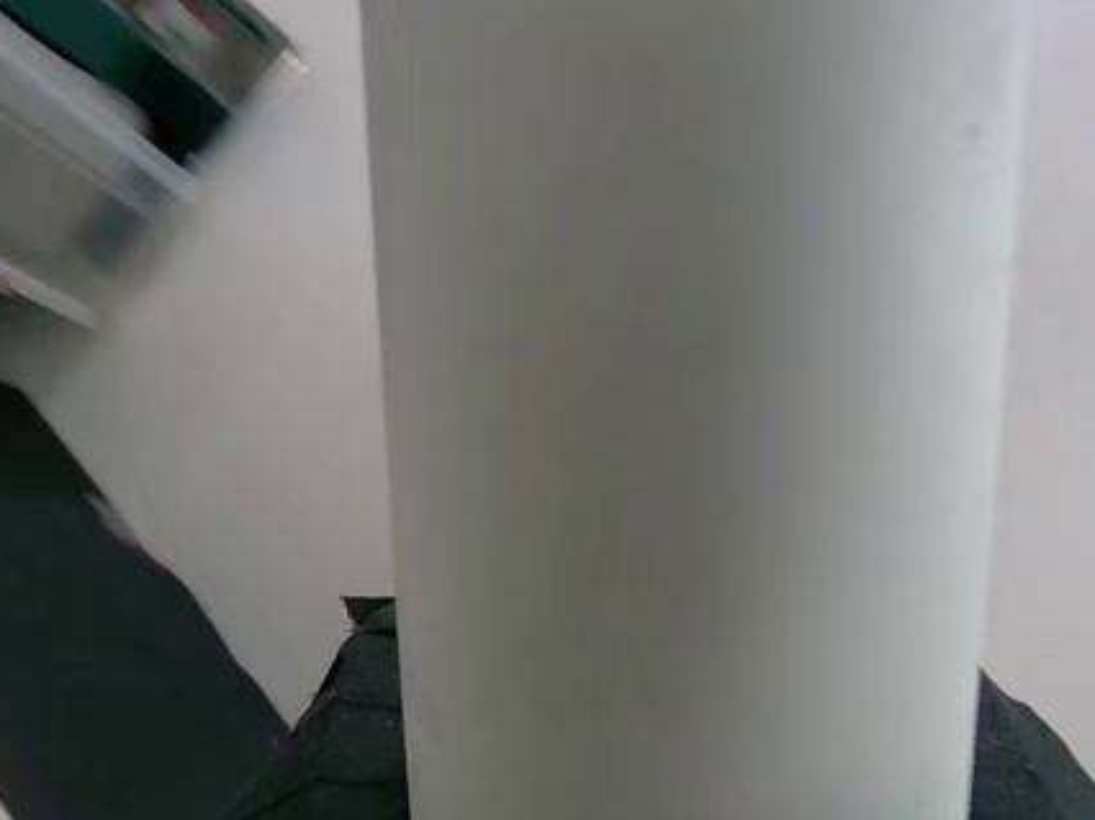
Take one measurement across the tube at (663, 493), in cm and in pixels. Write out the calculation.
Physical span ≈ 3.4 cm
Endpoints: (391, 493), (993, 493)
Span in the image = 993 - 391 = 602 px
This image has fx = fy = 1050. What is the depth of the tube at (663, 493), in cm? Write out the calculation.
Distance = focal length × physical span / span in the image = 1050 × 3.4 / 602 = 5.9 cm
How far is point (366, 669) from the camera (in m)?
0.08
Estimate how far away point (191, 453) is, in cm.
82.1
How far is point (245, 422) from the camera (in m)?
0.81
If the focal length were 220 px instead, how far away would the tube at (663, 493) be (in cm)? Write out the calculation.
Distance = focal length × physical span / span in the image = 220 × 3.4 / 602 = 1.2 cm
